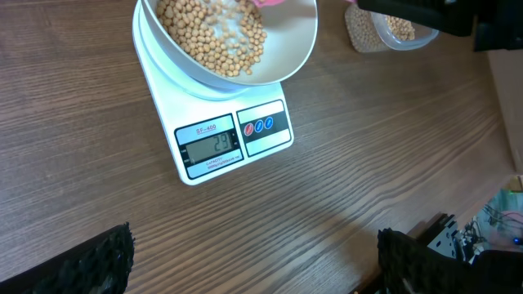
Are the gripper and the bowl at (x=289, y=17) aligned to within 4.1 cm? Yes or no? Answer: No.
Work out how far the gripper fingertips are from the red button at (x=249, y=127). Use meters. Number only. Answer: 0.220
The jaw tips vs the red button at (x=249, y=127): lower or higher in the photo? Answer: Lower.
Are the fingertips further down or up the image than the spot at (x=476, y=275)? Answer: Up.
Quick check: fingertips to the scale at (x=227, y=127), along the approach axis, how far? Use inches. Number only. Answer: 7.9
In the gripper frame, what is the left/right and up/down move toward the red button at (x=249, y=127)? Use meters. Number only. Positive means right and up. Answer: [-0.014, -0.042]
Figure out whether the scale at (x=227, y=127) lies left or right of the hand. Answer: left
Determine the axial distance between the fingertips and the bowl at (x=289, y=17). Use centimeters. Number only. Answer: 24.7
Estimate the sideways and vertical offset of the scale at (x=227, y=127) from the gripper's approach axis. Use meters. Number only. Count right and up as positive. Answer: [-0.038, -0.037]
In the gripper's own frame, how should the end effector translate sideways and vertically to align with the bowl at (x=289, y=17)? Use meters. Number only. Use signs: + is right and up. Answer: [0.030, 0.073]
